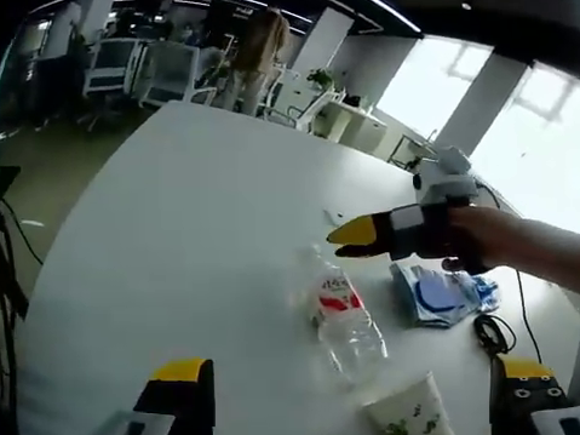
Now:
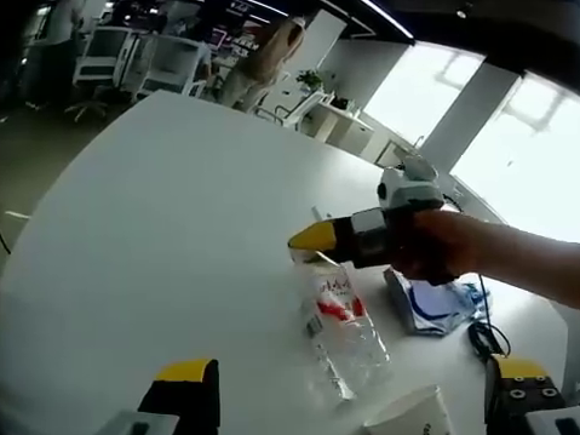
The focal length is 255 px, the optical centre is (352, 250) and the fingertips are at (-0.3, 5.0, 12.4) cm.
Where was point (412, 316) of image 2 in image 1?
[416, 309]
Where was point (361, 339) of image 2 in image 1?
[363, 330]
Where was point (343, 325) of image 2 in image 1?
[344, 317]
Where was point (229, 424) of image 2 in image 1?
[228, 418]
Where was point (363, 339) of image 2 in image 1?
[365, 330]
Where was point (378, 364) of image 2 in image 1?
[378, 352]
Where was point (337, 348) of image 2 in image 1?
[339, 338]
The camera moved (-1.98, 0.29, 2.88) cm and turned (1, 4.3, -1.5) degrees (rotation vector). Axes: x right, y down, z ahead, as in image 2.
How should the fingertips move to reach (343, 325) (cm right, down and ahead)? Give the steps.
Match in image 1: (344, 317)
Lens distortion: small
Corrected for the turn = (344, 317) rotated by (-1, -4.3, 1.5) degrees = (323, 322)
Shift in x = 323 - 343 = -20 px
Pixels from centre = 323 - 352 = -29 px
Depth = (focal length * move right - pixels from centre * move ahead) / shift = (255 * (-1.98) - (-29) * 2.88) / (-20) = (-504.9 - (-83.52)) / (-20) = -421.38 / (-20) = 21.1 cm
Right of the camera: about -0.7 cm
Down from the camera: about 6.4 cm
Offset = (right, down, depth) - fingertips = (-0.7, 6.4, 21.1) - (-0.3, 5.0, 12.4) = (-0.4, 1.4, 8.7) cm
Between the fingers? no
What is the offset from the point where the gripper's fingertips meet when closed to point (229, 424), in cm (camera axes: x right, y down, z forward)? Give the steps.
Match in image 1: (228, 418)
Lens distortion: too large to triangulate
Estimated depth: about 13.8 cm
Right of the camera: about -9.0 cm
Down from the camera: about 12.7 cm
Offset = (right, down, depth) - fingertips = (-9.0, 12.7, 13.8) - (-0.3, 5.0, 12.4) = (-8.7, 7.7, 1.4) cm
Between the fingers? no
